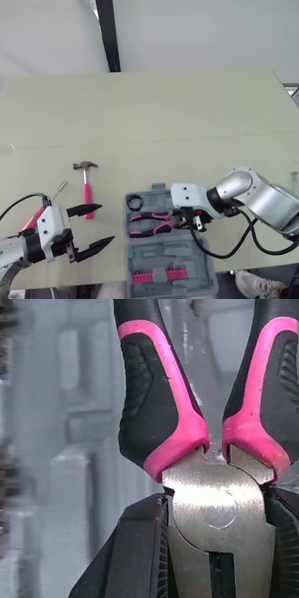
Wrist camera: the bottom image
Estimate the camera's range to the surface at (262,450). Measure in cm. In camera coordinates, the surface at (262,450) has a depth of 8.7 cm.
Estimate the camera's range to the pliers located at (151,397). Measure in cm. In camera coordinates, the pliers located at (151,397) has a depth of 9.3 cm.
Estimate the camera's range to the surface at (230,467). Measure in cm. In camera coordinates, the surface at (230,467) has a depth of 8.8 cm.
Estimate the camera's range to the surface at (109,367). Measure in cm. In camera coordinates, the surface at (109,367) has a depth of 16.8 cm.
